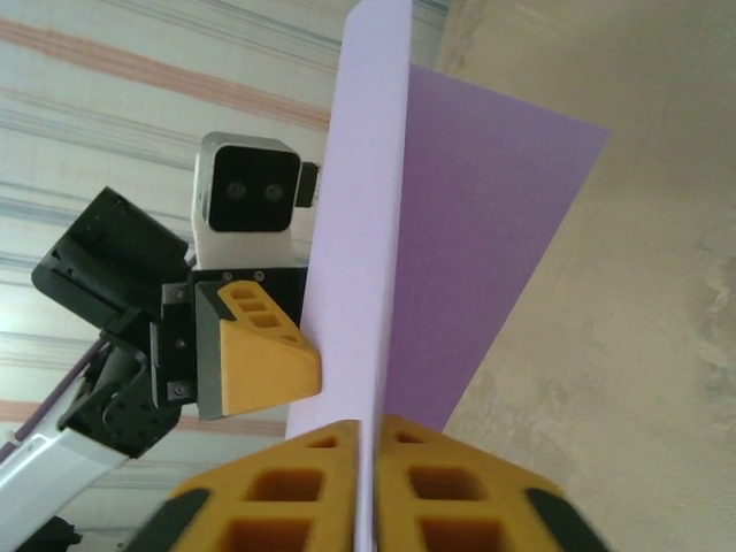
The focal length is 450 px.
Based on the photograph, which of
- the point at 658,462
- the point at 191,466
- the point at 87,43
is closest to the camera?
the point at 658,462

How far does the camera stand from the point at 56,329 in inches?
25.85

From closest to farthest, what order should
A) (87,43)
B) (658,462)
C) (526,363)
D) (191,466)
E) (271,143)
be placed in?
1. (271,143)
2. (658,462)
3. (526,363)
4. (87,43)
5. (191,466)

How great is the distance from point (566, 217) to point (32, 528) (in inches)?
18.40

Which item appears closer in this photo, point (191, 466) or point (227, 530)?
point (227, 530)

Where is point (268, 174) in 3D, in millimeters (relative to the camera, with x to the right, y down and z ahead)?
(-46, -47, 213)

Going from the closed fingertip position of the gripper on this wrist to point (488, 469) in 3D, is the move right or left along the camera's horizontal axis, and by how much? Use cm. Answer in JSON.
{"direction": "right", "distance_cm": 1.8}

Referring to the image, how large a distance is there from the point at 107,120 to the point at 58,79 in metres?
0.07

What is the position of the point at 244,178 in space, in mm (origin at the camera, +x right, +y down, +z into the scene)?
(-56, -44, 209)

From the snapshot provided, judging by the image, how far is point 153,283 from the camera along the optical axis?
26.2 cm

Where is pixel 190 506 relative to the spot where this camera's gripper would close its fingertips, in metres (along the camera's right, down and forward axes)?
(-0.024, -0.003, -0.034)

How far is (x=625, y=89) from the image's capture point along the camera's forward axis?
1.078 feet

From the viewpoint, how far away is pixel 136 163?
638 mm

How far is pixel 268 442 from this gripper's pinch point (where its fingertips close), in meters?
0.76

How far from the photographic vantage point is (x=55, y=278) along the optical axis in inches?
9.99

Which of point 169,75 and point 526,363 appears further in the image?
point 169,75

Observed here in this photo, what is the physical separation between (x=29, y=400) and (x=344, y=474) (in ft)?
2.60

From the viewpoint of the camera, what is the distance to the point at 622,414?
287 millimetres

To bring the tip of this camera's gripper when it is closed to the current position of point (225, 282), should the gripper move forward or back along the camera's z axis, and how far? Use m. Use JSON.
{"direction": "forward", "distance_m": 0.116}

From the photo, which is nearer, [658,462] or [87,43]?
[658,462]

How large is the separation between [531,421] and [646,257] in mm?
156

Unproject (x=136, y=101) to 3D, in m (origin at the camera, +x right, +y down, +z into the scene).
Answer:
(-0.317, -0.237, 0.621)

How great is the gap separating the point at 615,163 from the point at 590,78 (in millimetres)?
87

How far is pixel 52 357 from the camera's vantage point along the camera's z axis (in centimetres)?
66.4

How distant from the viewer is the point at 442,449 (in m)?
0.08

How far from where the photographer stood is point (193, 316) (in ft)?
0.70

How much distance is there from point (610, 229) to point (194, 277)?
27.9cm
